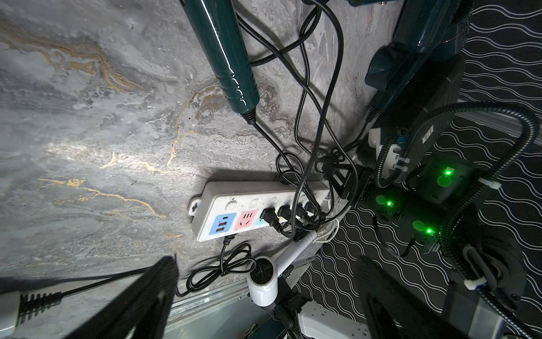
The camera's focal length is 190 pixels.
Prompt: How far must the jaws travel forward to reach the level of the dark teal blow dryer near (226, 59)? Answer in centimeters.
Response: about 10 centimeters

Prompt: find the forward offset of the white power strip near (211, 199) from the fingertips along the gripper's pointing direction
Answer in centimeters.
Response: about 13 centimeters

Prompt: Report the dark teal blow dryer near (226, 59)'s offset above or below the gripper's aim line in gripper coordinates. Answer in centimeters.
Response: up by 9 centimeters

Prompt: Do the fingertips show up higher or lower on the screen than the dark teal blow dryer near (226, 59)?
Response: lower

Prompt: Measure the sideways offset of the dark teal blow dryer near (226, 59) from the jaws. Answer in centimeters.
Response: left by 3 centimeters

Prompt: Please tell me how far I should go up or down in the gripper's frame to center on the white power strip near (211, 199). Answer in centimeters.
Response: down by 6 centimeters

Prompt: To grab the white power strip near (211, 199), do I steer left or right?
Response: left

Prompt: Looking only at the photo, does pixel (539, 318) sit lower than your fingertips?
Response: yes

